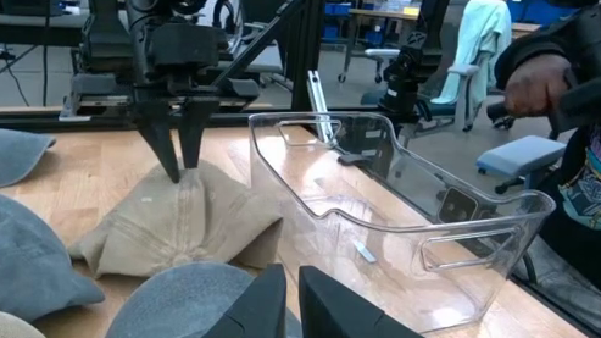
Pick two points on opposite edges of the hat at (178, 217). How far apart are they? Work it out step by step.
Physical size ~ 16.5 cm
Edges: (99, 224), (279, 210)
Size in the image = sqrt((279 - 99)**2 + (224 - 210)**2) = 181 px
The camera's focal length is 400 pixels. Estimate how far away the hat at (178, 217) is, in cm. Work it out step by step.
Depth = focal length * physical size / size in the image = 400 * 16.5 / 181 = 36.5 cm
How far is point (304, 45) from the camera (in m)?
0.735
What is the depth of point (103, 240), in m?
0.351
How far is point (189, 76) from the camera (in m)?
0.352
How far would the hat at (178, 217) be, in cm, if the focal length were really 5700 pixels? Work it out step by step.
Depth = focal length * physical size / size in the image = 5700 * 16.5 / 181 = 519.6 cm
